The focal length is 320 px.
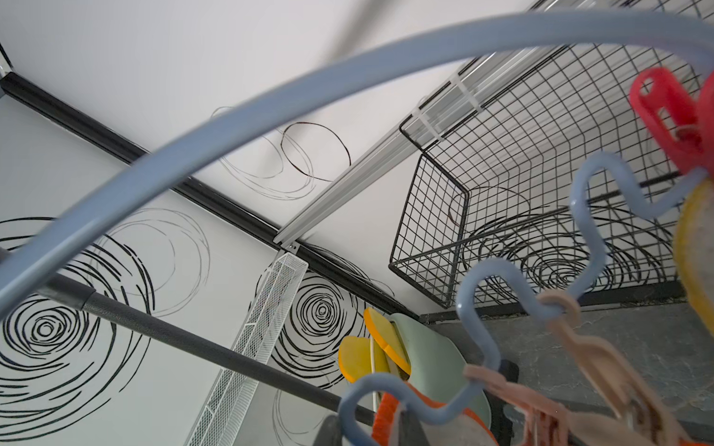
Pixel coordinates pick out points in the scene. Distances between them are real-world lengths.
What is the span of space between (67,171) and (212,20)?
1.472 ft

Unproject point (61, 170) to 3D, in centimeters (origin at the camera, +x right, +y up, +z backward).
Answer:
(-53.3, 8.7, -59.8)

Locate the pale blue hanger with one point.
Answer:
[268,100]

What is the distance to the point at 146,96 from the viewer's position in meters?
0.52

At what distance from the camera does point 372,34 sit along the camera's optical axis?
0.33 metres

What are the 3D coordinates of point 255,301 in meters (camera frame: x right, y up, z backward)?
(-0.217, -0.160, -0.682)

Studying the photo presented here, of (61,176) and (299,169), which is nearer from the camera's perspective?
(299,169)

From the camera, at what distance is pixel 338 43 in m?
0.34

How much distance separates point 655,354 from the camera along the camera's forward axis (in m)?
0.38

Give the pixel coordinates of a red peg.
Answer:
(709, 140)

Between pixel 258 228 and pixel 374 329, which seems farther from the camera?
pixel 258 228

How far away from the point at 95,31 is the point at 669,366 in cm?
83.6

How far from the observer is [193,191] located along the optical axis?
26.73 inches

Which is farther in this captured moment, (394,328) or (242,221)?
(242,221)

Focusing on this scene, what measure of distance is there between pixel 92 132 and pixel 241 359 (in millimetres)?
559

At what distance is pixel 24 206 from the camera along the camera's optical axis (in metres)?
0.56

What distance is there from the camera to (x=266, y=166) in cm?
56.9

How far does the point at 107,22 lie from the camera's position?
1.388 feet

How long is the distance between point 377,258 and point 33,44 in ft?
2.15
